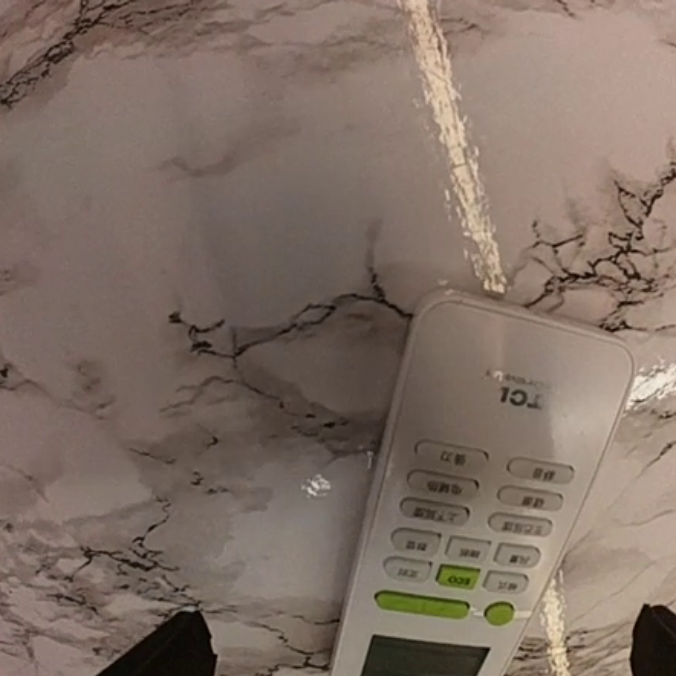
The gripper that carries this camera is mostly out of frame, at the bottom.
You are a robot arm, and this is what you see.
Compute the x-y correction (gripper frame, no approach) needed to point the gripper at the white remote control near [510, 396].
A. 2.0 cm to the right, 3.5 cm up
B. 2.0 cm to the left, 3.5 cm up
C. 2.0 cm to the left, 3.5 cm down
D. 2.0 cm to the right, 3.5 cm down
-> A
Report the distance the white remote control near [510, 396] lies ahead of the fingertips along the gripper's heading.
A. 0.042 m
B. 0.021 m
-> A
